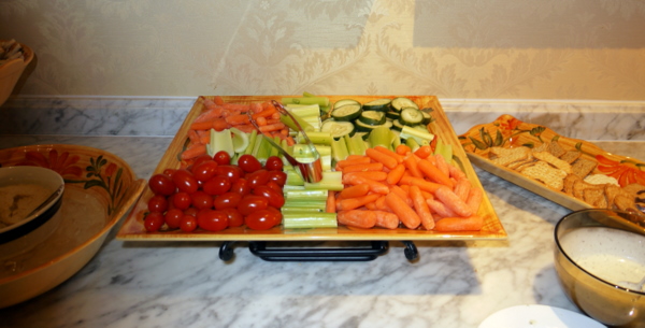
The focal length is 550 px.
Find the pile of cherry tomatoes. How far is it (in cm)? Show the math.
Pixel: (217, 195)
Opposite edges: (147, 203), (283, 186)
Size in the image = √((283 − 147)² + (203 − 186)²) = 137 px
Real size ≈ 15.0 cm
Depth = focal length × real size ÷ size in the image = 550 × 15.0 ÷ 137 = 60.2 cm
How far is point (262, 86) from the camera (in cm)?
83.1
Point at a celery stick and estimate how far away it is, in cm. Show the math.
Pixel: (309, 220)
Opposite edges: (283, 219), (337, 220)
Size in the image = √((337 − 283)² + (220 − 219)²) = 54 px
Real size ≈ 5.6 cm
Depth = focal length × real size ÷ size in the image = 550 × 5.6 ÷ 54 = 57.0 cm
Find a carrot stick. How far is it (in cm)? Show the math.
Pixel: (459, 224)
Opposite edges: (434, 226), (483, 222)
Size in the image = √((483 − 434)² + (226 − 222)²) = 49 px
Real size ≈ 5.0 cm
Depth = focal length × real size ÷ size in the image = 550 × 5.0 ÷ 49 = 56.1 cm
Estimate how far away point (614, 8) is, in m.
0.762
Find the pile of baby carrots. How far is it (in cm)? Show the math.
Pixel: (405, 191)
Opposite edges: (330, 191), (481, 200)
Size in the image = √((481 − 330)² + (200 − 191)²) = 151 px
Real size ≈ 16.8 cm
Depth = focal length × real size ÷ size in the image = 550 × 16.8 ÷ 151 = 61.2 cm
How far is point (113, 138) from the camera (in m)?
0.871
